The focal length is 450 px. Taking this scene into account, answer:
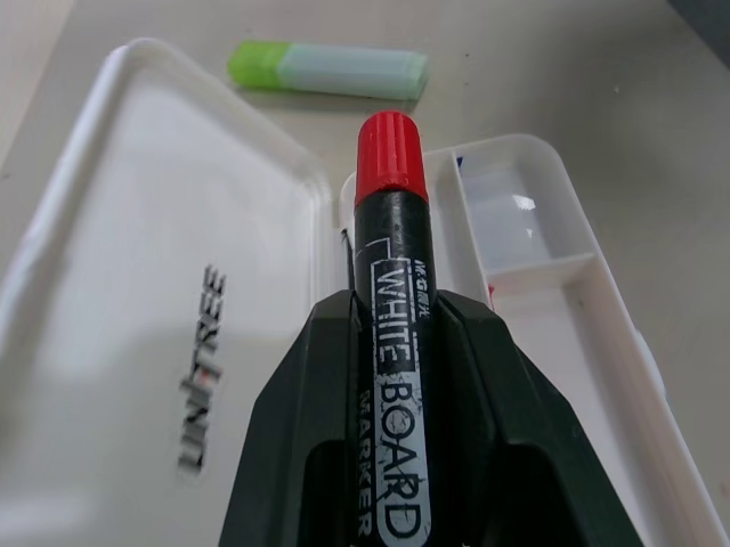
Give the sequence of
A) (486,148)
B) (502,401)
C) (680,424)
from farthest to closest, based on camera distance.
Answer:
(486,148) > (680,424) > (502,401)

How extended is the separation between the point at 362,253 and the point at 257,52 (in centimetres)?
23.7

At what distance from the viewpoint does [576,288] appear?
0.168 metres

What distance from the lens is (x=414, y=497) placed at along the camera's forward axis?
2.55 inches

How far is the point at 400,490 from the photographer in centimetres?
6.5

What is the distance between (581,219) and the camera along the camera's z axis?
0.588ft

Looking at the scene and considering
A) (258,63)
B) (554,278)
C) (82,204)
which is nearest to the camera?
(82,204)

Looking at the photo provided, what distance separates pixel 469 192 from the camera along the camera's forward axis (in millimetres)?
204

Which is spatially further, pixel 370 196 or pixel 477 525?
pixel 370 196

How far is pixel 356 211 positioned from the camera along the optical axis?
10.5 centimetres

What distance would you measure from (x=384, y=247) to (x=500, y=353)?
0.034 meters

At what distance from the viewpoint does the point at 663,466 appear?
132 millimetres

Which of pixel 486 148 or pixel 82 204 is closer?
pixel 82 204

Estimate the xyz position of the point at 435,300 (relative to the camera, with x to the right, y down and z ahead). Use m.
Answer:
(0.014, 0.005, 0.089)

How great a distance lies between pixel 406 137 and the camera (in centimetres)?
11.4

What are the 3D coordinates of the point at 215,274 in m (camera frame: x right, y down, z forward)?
(-0.046, -0.001, 0.138)

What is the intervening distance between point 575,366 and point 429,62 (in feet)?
0.657

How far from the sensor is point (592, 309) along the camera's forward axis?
16.2 centimetres

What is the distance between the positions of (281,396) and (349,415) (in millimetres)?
11

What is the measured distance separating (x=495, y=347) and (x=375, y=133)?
6.8 centimetres

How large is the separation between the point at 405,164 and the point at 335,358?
57 mm

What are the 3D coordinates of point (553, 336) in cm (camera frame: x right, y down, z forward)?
(6.7, 2.2, 16.1)

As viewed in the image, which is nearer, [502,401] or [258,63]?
[502,401]
